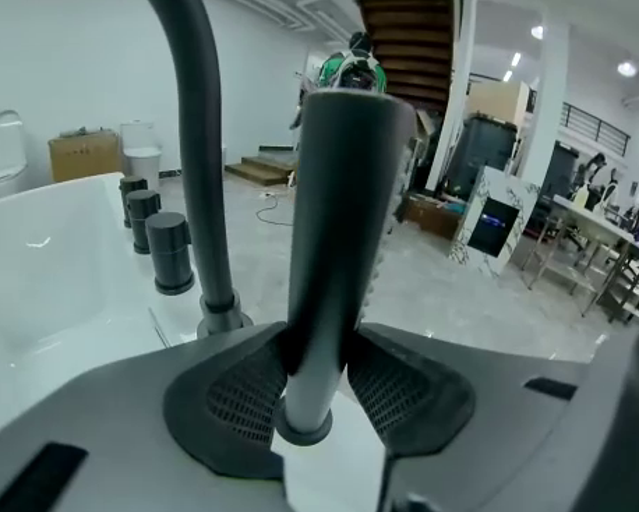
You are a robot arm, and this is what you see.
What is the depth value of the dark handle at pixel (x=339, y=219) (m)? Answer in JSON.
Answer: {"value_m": 0.06}
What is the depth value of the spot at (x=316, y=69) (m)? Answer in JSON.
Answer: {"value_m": 3.21}
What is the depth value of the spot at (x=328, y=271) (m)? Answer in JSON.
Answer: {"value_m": 0.07}
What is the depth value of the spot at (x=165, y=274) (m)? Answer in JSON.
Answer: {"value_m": 0.20}
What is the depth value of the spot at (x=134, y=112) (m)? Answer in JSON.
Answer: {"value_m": 1.50}
